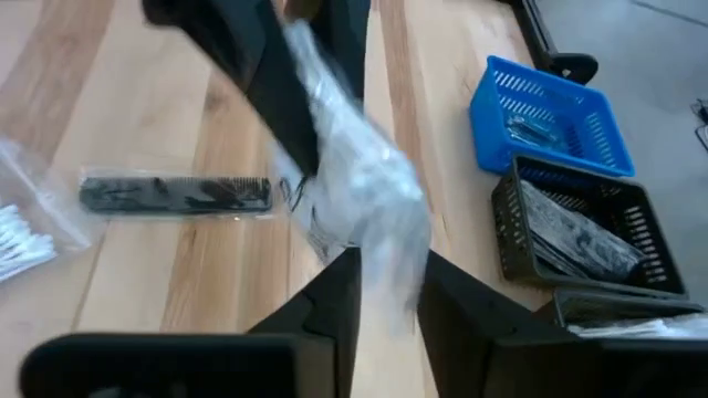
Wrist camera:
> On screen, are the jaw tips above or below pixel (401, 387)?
above
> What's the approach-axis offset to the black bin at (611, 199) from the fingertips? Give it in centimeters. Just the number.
24.3
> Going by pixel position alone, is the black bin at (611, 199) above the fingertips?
yes
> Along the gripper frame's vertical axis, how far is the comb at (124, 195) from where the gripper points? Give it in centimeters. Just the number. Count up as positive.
-2.7
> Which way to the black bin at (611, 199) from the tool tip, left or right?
right
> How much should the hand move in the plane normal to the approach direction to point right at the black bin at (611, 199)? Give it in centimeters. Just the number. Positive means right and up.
24.9, -7.0
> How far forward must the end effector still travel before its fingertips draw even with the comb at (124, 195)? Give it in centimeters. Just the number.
13.5
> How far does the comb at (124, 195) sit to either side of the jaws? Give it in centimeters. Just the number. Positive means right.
-16.9
